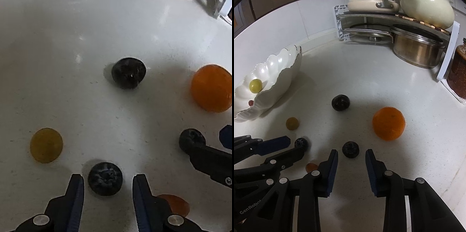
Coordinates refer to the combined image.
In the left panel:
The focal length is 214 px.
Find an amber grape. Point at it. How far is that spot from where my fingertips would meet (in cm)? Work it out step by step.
Where the fingertips would meet: pixel (107, 181), depth ~ 13.1 cm
Amber grape: pixel (46, 146), depth ~ 13.2 cm
Forward = object depth - fingertip depth = 13.2 - 13.1 = 0.1 cm
Right of the fingertips ~ -3.9 cm
Down from the fingertips ~ -2.2 cm
Total distance = sqrt(forward**2 + right**2 + down**2) = sqrt(0.1**2 + (-3.9)**2 + (-2.2)**2) = 4.5 cm
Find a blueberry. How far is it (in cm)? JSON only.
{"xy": [105, 178], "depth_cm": 13.0}
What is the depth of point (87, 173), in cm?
14.3
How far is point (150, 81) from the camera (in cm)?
19.3
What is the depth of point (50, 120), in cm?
15.8
